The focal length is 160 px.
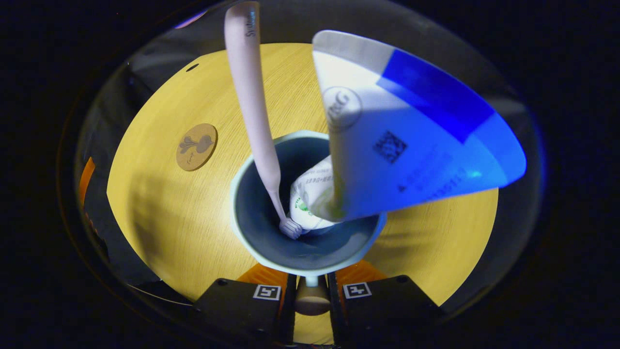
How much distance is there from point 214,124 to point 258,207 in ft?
0.682

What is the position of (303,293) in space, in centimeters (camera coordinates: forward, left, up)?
(6.7, 0.4, -7.6)

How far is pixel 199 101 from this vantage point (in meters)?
0.230

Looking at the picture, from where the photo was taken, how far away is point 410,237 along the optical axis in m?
0.170

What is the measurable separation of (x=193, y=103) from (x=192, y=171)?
0.190 m

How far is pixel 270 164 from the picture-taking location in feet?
0.256

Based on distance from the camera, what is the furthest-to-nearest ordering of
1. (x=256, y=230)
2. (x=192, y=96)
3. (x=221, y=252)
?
(x=192, y=96) → (x=221, y=252) → (x=256, y=230)

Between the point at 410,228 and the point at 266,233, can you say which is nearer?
the point at 266,233

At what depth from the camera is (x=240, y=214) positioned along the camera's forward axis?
8.3cm

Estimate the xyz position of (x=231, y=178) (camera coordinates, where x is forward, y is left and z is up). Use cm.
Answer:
(19.4, 10.9, 0.0)

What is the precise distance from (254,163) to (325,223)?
0.071 meters

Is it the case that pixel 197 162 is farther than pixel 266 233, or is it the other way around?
pixel 197 162

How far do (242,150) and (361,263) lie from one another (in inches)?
8.19

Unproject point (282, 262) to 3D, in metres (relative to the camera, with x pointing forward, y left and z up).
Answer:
(0.078, 0.017, -0.056)

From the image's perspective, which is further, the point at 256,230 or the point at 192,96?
the point at 192,96

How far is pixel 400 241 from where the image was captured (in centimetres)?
17.0

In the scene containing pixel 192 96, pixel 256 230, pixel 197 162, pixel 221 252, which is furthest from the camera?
pixel 192 96

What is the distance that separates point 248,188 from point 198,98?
1.075 ft

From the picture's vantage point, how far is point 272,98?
0.224m

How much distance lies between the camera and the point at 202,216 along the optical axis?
18.1 cm

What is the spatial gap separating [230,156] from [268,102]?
0.119 m

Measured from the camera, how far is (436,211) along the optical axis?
0.177 meters

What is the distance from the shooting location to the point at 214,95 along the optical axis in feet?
0.760
